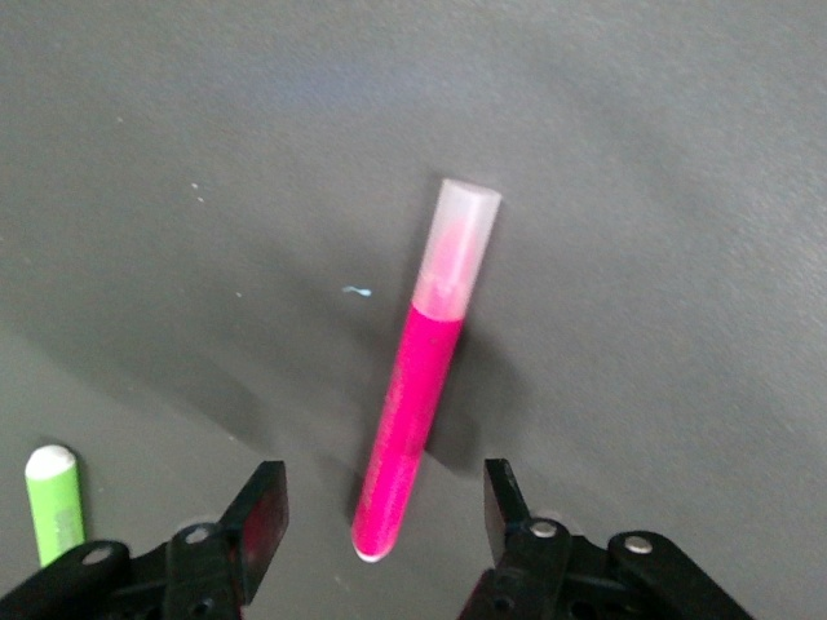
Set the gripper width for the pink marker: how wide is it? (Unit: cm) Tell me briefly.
1.5 cm
